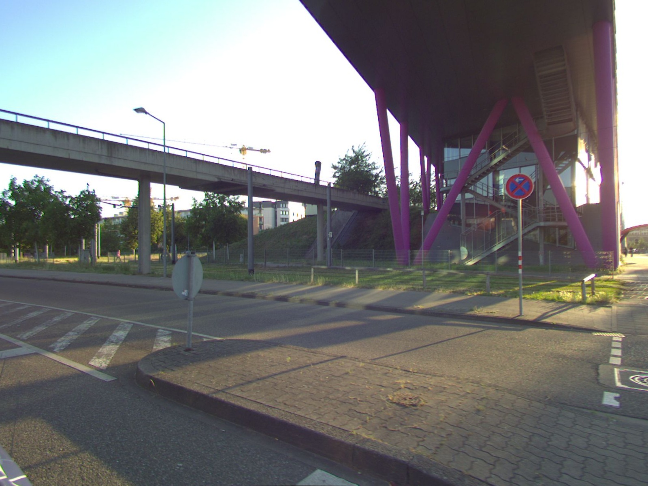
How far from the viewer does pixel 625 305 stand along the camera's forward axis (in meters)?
11.4

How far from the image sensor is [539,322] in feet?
29.1

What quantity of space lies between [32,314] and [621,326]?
13.1m

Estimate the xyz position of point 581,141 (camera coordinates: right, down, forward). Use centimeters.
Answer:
(2028, -779, 3285)

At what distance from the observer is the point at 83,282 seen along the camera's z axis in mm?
19730

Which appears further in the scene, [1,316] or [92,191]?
[92,191]

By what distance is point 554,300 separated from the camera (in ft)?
38.2

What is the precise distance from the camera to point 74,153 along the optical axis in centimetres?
1962

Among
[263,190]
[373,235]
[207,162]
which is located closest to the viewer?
[207,162]

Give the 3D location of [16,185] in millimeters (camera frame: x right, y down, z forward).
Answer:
(-26999, -4914, 34228)

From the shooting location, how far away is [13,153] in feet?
58.6

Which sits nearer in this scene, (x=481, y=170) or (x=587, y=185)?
(x=481, y=170)

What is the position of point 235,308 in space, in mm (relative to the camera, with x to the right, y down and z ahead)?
(-2454, 1746, 11091)

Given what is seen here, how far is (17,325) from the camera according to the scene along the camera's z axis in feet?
25.7

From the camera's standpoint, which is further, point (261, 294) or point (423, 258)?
point (423, 258)

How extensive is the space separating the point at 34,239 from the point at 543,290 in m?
37.3

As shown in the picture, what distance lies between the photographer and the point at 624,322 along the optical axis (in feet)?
30.0

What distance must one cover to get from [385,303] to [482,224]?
77.9 ft

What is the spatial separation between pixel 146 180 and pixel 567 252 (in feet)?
99.8

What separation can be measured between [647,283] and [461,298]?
10.6 m

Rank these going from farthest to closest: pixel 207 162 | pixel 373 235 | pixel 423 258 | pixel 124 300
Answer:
1. pixel 373 235
2. pixel 423 258
3. pixel 207 162
4. pixel 124 300

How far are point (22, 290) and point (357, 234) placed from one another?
33178 mm

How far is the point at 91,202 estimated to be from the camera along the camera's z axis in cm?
3040
